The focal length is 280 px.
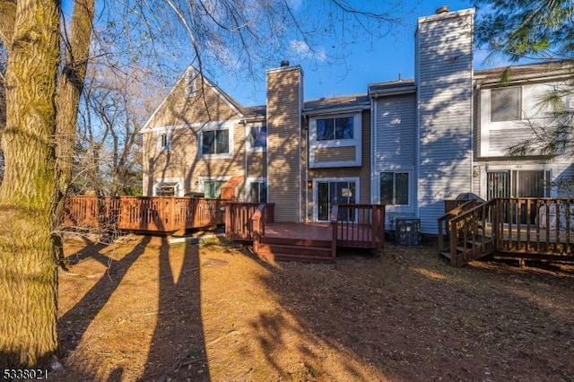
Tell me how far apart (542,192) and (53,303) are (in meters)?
12.5

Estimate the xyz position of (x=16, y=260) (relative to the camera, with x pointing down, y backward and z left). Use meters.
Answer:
(0.70, -2.78, 2.72)

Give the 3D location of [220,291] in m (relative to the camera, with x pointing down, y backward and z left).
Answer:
(1.86, -5.10, 1.23)

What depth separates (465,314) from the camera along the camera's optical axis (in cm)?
426

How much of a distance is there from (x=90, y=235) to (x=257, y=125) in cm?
992

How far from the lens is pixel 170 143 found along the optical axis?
14867 millimetres

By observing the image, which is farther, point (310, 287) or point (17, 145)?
point (310, 287)

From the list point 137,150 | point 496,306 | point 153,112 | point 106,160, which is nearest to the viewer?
point 106,160

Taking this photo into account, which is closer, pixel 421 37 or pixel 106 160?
pixel 106 160

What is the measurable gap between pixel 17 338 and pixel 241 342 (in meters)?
2.28

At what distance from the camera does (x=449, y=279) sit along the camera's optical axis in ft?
19.2

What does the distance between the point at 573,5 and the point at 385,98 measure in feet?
20.5

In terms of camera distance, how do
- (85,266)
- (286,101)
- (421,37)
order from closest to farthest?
(85,266) < (421,37) < (286,101)

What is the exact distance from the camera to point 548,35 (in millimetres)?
5082

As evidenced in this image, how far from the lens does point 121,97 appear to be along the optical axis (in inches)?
504

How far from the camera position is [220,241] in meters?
9.02

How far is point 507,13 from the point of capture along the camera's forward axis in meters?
5.41

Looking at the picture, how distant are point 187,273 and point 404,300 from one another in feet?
14.7

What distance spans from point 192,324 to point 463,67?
1126 cm

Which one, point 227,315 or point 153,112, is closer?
point 227,315

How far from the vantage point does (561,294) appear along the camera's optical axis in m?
5.00

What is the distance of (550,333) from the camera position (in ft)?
12.1

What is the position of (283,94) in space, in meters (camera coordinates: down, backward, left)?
(-4.31, -12.38, 0.14)
